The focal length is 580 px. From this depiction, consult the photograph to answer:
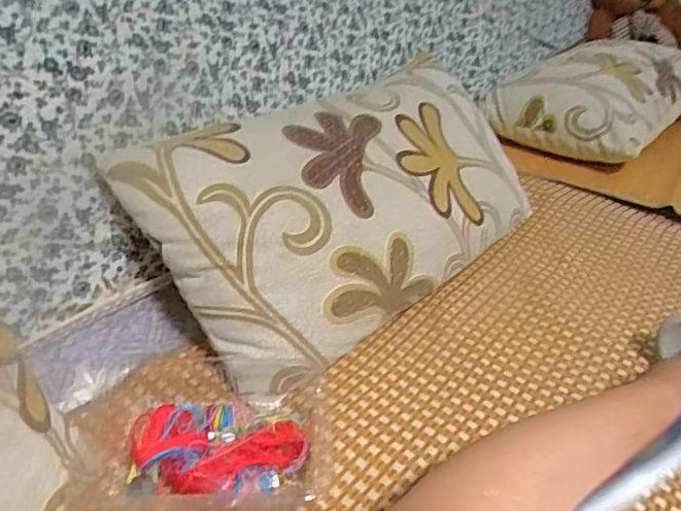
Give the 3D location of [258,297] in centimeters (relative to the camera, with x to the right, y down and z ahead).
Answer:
(-9.2, 4.6, 64.2)

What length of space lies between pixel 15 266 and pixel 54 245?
44mm

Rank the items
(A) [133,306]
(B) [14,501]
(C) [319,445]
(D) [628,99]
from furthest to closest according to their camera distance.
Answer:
(D) [628,99] → (A) [133,306] → (C) [319,445] → (B) [14,501]

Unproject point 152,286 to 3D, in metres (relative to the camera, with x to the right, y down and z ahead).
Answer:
(-0.240, 0.040, 0.741)

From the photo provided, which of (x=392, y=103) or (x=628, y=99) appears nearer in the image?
(x=392, y=103)

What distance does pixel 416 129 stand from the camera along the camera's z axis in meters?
0.86

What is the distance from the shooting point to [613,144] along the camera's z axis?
1178mm

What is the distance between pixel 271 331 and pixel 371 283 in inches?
5.52

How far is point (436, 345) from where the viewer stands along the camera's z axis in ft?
2.43

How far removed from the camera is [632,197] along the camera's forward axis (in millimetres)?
1134

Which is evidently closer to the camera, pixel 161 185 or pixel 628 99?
pixel 161 185

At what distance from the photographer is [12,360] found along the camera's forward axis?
50.8 centimetres

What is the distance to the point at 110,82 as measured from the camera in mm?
668

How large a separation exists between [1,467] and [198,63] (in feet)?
1.72

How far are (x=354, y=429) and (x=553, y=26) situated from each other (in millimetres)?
1424

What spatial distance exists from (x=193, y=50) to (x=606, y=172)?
2.917ft

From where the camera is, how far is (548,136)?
1.24 m

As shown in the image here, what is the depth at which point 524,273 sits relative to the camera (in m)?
0.88

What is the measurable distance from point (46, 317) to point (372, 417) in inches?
14.96

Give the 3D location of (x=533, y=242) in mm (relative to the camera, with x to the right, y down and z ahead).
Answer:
(320, -21, 961)

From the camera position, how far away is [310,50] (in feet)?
3.07

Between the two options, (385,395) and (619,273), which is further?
(619,273)

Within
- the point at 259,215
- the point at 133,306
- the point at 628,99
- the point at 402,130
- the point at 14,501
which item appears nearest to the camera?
the point at 14,501
